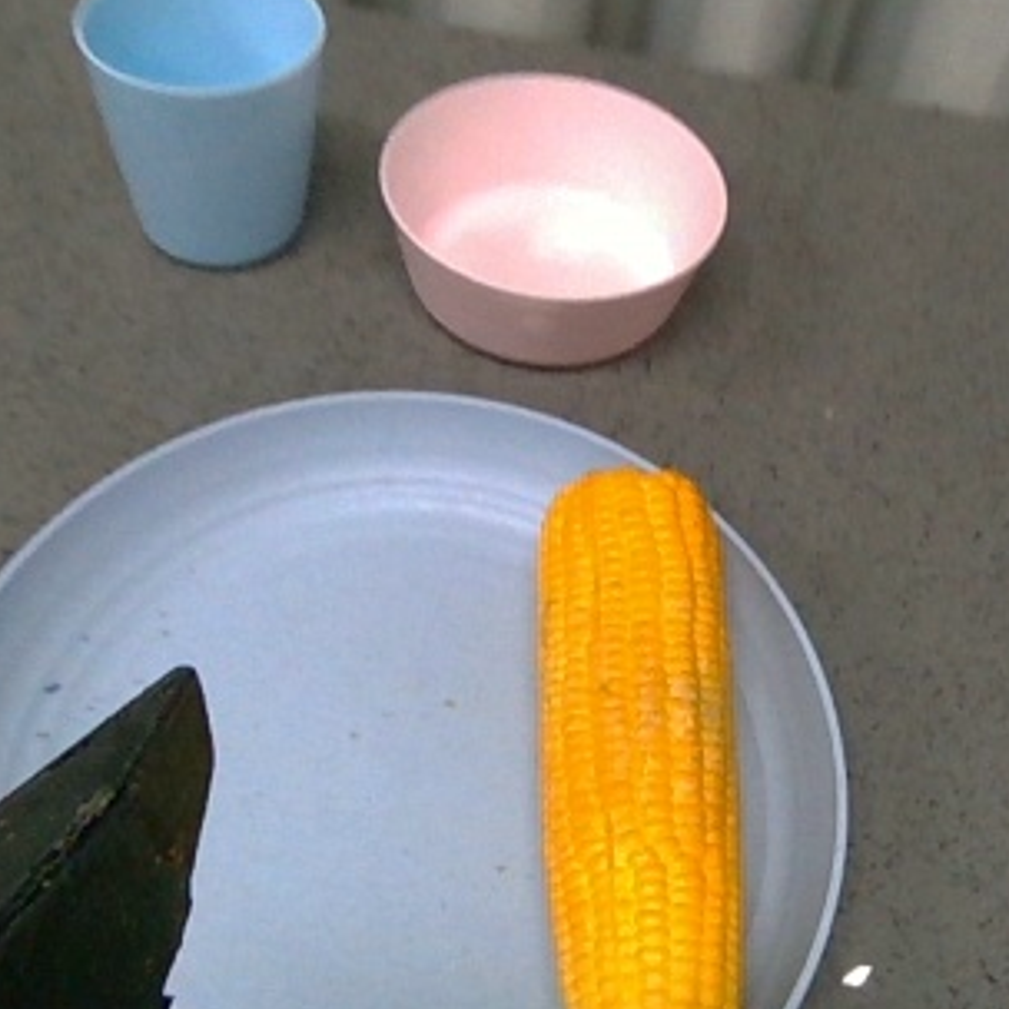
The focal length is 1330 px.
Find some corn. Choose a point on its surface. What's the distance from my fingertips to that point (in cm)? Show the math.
Where the fingertips would meet: at (726, 705), depth ≈ 10.0 cm
Corn: at (638, 731), depth ≈ 30.4 cm
Forward = object depth − fingertip depth = 30.4 − 10.0 = 20.4 cm
Right of the fingertips ≈ -0.4 cm
Down from the fingertips ≈ 5.2 cm
Distance = √(forward² + right² + down²) = √(20.4² + (-0.4)² + 5.2²) = 21.1 cm
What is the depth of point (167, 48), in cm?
44.6
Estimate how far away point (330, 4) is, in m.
0.581
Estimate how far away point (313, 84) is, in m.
0.425
